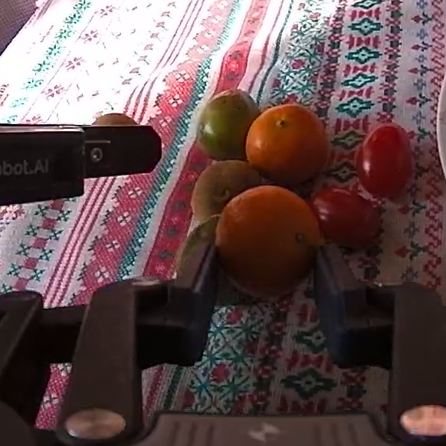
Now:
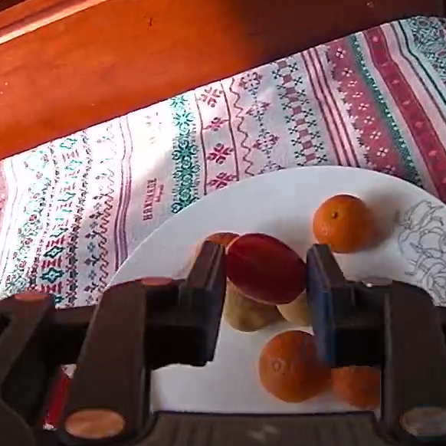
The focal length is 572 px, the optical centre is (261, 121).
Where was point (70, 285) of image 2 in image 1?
[390, 41]
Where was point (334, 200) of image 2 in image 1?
out of view
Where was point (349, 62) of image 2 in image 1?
out of view
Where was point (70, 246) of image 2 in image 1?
out of view
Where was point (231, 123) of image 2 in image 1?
out of view
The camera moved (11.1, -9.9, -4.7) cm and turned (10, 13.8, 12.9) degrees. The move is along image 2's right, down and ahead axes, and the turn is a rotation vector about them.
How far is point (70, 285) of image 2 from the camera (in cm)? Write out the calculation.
In image 1: (390, 41)
Lens distortion: too large to triangulate
Depth by eye ≈ 33.3 cm
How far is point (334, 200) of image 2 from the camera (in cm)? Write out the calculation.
In image 1: out of view, so can't triangulate
Depth by eye ≈ 28.0 cm
